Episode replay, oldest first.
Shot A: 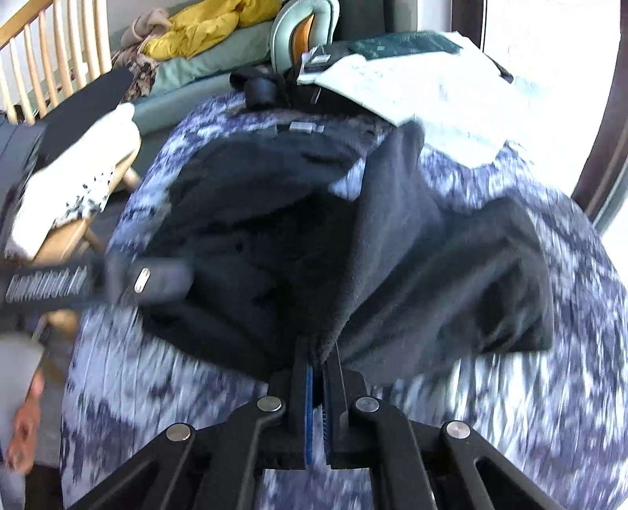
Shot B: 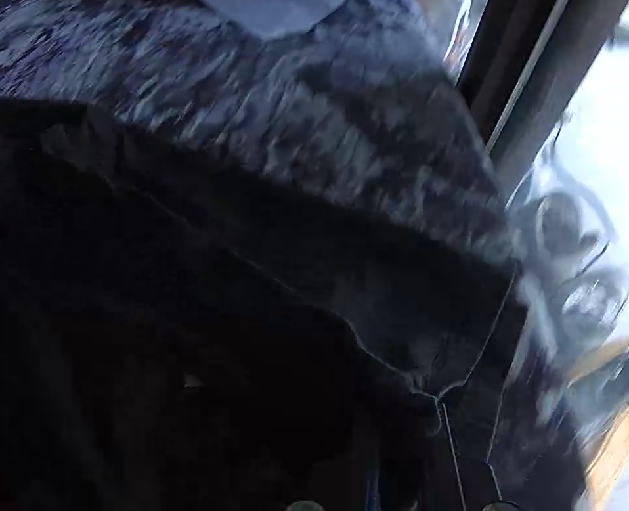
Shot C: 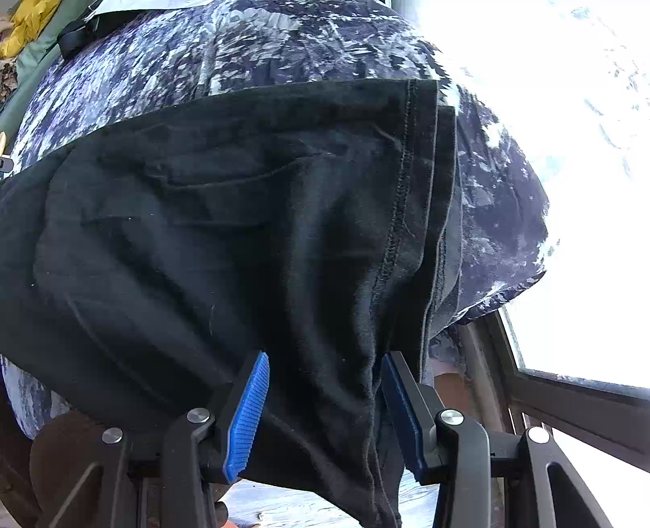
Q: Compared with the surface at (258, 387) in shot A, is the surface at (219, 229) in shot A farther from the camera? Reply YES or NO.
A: YES
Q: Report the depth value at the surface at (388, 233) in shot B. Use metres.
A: 0.221 m
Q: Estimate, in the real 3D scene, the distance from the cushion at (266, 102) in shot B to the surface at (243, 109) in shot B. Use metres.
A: 0.016 m
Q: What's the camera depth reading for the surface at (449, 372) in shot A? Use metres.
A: 0.144 m
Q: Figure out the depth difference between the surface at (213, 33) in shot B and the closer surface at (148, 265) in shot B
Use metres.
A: 0.117 m
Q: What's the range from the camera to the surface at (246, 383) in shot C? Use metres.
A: 0.085 m
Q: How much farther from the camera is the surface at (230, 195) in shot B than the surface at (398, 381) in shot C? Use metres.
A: 0.149 m
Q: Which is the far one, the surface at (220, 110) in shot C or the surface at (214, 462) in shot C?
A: the surface at (220, 110) in shot C
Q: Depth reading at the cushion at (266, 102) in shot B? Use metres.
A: 0.272 m
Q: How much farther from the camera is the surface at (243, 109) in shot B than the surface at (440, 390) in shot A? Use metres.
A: 0.129 m
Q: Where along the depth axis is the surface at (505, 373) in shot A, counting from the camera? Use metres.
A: 0.132 m
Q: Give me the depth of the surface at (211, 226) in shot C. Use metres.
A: 0.149 m
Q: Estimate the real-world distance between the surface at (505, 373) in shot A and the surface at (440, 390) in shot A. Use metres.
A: 0.059 m
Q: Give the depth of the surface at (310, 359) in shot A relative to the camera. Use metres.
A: 0.100 m
